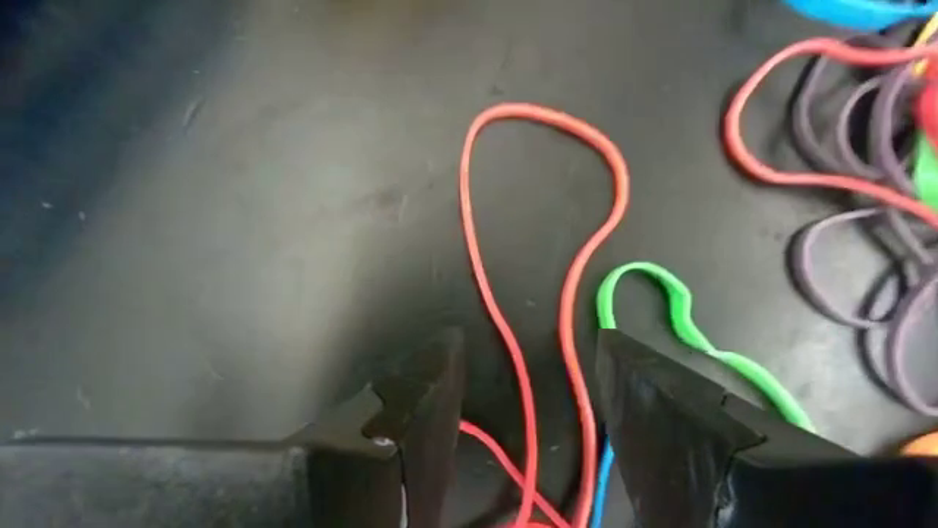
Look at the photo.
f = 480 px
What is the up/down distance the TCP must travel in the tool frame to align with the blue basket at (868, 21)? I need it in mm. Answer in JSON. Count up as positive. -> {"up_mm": 75}
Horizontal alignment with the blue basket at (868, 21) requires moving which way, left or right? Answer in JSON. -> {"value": "right"}
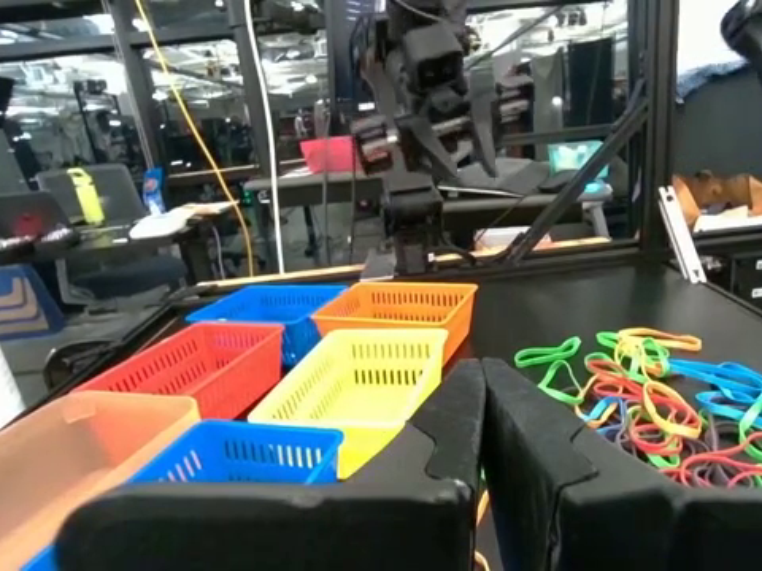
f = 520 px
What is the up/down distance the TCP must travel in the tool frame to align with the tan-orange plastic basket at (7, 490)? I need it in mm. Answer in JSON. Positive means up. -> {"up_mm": -190}
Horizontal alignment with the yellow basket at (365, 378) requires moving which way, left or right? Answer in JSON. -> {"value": "left"}
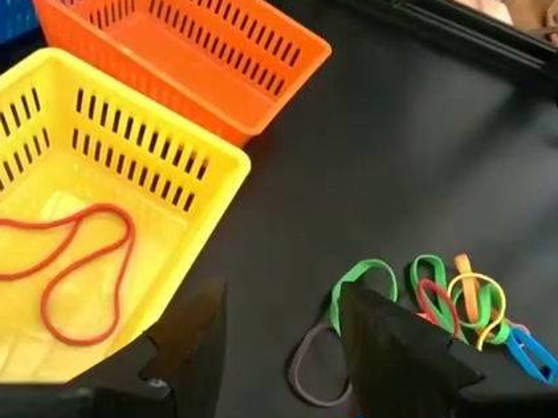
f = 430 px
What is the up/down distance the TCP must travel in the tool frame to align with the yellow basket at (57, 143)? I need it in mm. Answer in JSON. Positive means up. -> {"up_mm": 20}
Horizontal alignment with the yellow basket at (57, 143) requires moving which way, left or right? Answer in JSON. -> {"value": "left"}
